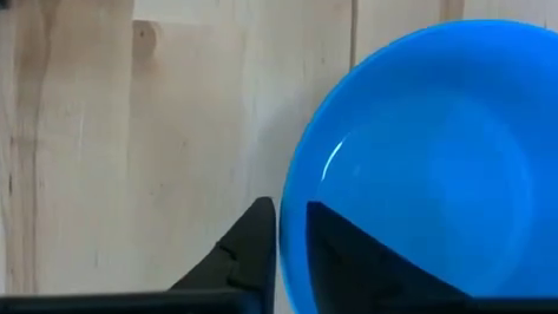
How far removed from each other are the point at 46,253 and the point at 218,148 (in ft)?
0.25

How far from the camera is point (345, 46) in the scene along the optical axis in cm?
15.1

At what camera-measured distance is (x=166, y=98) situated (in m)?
0.14

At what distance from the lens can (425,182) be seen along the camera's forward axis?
14.6cm

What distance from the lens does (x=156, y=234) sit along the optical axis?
0.15 meters

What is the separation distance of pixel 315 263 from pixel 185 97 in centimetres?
8.3

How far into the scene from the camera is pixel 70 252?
0.14 metres

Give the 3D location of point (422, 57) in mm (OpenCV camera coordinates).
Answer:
(45, -31, 120)

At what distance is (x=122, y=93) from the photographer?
14.3cm

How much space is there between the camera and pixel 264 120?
0.15 m

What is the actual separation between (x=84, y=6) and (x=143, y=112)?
4.6 cm

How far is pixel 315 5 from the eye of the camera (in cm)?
14.9

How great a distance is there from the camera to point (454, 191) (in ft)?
0.48

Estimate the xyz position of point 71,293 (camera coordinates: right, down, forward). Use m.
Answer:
(-0.080, 0.053, 0.143)

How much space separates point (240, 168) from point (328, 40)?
61mm

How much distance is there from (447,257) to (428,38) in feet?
0.28

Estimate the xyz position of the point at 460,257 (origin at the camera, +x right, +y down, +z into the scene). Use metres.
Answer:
(0.069, 0.038, 0.148)

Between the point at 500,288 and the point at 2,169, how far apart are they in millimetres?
194
